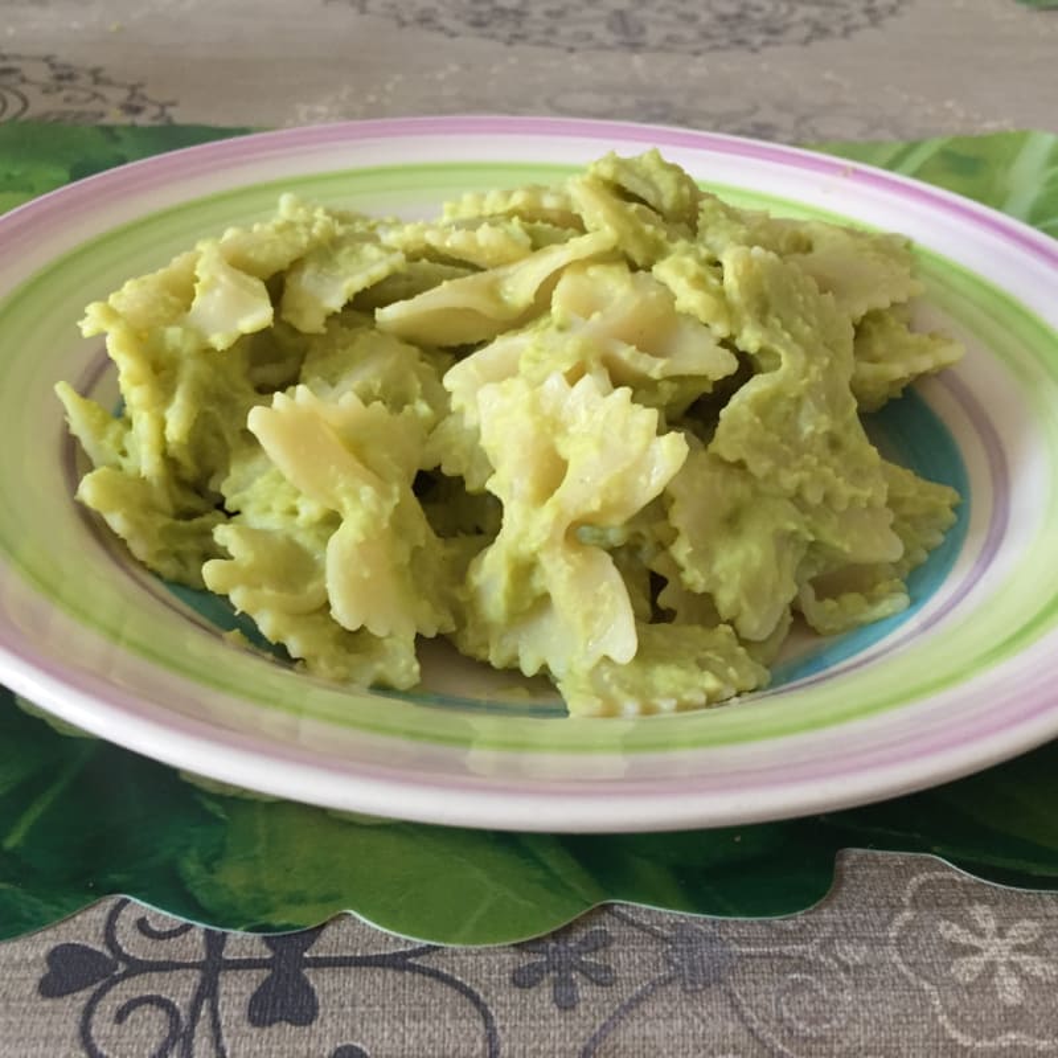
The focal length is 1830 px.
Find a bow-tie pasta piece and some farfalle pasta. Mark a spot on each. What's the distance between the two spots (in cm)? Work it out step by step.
Bow-tie pasta piece: pixel (548, 512), depth ≈ 29.9 cm
Farfalle pasta: pixel (527, 437), depth ≈ 30.1 cm
Gap in the image plane ≈ 1.3 cm
Depth gap = 30.1 - 29.9 = 0.2 cm
Straight-line distance = √(gap in the image plane² + depth gap²) = √(1.3² + 0.2²) = 1.3 cm
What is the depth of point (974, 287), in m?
0.375
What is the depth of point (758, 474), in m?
0.312
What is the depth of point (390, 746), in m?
0.264
